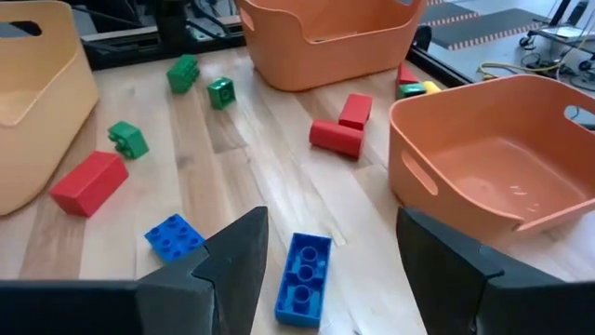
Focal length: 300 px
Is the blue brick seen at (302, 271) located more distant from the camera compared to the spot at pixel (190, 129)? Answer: No.
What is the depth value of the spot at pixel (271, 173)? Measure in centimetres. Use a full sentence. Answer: Along the camera's viewing axis, the spot at pixel (271, 173) is 32.9 centimeters out.
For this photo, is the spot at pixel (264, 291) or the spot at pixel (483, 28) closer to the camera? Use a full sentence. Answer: Of the spot at pixel (264, 291) and the spot at pixel (483, 28), the shallower in depth is the spot at pixel (264, 291).
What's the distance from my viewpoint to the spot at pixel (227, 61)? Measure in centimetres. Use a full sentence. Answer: Measured from the camera, the spot at pixel (227, 61) is 52.8 centimeters away.
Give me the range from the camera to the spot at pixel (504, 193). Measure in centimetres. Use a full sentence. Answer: The camera sees the spot at pixel (504, 193) at a depth of 30.2 centimeters.
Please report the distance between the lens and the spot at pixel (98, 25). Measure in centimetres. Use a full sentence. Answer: The spot at pixel (98, 25) lies at roughly 74.2 centimeters from the camera.
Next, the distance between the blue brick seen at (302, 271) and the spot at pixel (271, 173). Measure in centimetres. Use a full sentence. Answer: From the blue brick seen at (302, 271) to the spot at pixel (271, 173) it is 12.9 centimeters.
